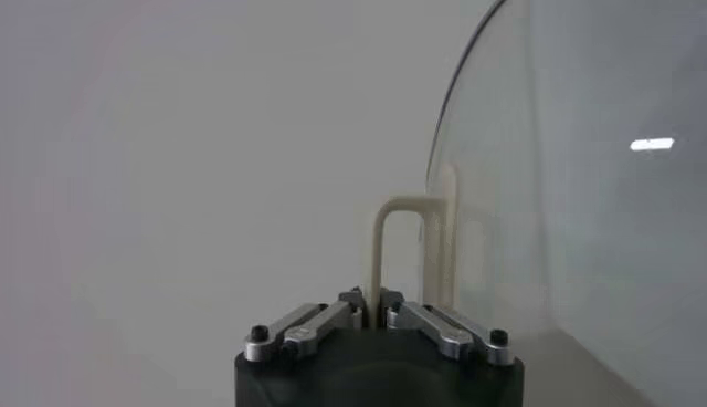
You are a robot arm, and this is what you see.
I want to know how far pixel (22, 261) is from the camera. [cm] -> ~54 centimetres
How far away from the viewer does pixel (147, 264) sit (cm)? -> ~54 centimetres
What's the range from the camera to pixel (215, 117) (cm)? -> ~53 centimetres
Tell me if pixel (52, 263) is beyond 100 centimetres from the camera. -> No
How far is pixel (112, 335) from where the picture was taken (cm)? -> ~54 centimetres
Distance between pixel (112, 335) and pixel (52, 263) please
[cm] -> ~14 centimetres
